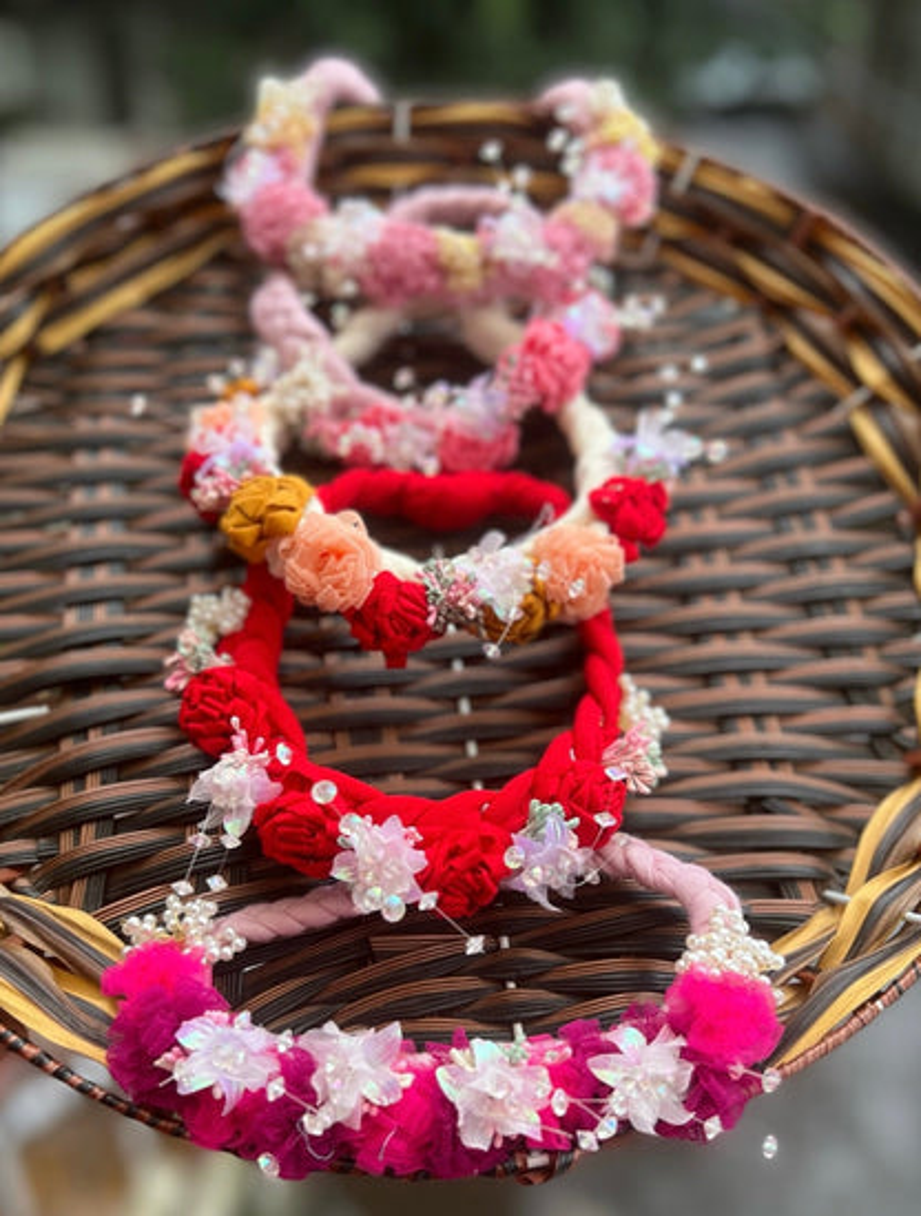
(1) What depth does the camera see the sequin flower at (x=235, y=789) at, in cm?
Solution: 49.1 cm
(2) Which sits further from the lens, the fabric flower at (x=492, y=1095) or the pink fabric flower at (x=328, y=561)?
Solution: the pink fabric flower
(3) Calculate the distance from the fabric flower at (x=492, y=1095) to the sequin flower at (x=235, y=789). (Unit: cm)
Solution: 10.8 cm
(4) Before I do anything, I need to know how wide the pink fabric flower at (x=328, y=561) is. (Unit: cm)
Solution: 2.9 cm
(5) How wide is the fabric flower at (x=492, y=1095), so I know how far to open the claw, in cm?
Solution: 2.8 cm
(6) Estimate the actual length of the sequin flower at (x=235, y=789). (Unit: cm)
Solution: 2.9 cm
